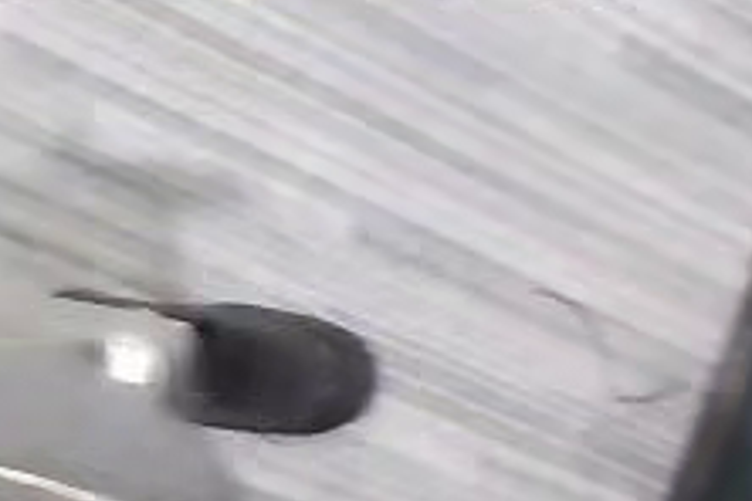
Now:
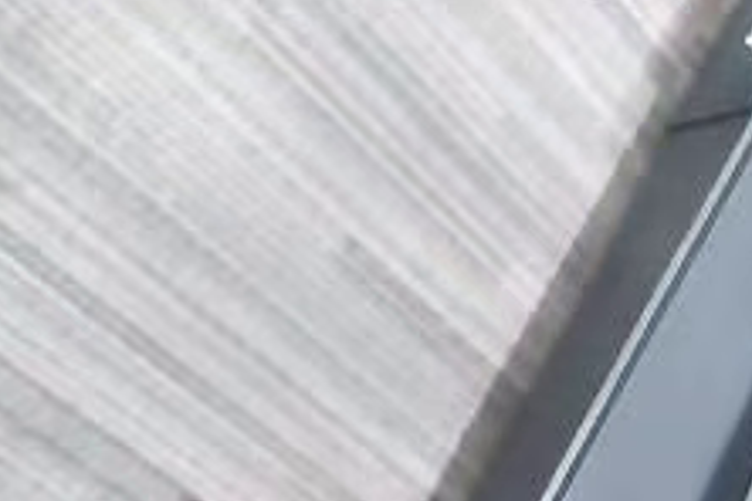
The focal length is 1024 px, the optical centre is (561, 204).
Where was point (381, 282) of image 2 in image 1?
[663, 70]
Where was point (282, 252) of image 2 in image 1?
[567, 61]
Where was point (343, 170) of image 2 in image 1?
out of view
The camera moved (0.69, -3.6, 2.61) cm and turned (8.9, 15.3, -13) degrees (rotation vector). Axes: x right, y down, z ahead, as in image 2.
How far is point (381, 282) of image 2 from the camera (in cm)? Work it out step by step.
In image 1: (663, 70)
Lens distortion: small
Corrected for the turn = (663, 70) rotated by (-8.9, -15.3, 13) degrees = (399, 224)
Shift in y = 224 - 282 = -58 px
Pixels from centre = 224 - 204 = 20 px
Depth = (focal length * move down - pixels from centre * move ahead) / shift = (1024 * (-3.6) - 20 * 2.61) / (-58) = (-3686.4 - 52.2) / (-58) = -3738.6 / (-58) = 64.5 cm
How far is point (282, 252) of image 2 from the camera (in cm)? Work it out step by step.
In image 1: (567, 61)
Lens distortion: small
Corrected for the turn = (567, 61) rotated by (-8.9, -15.3, 13) degrees = (306, 192)
Shift in y = 192 - 252 = -60 px
Pixels from centre = 192 - 204 = -12 px
Depth = (focal length * move down - pixels from centre * move ahead) / shift = (1024 * (-3.6) - (-12) * 2.61) / (-60) = (-3686.4 - (-31.32)) / (-60) = -3655.08 / (-60) = 60.9 cm
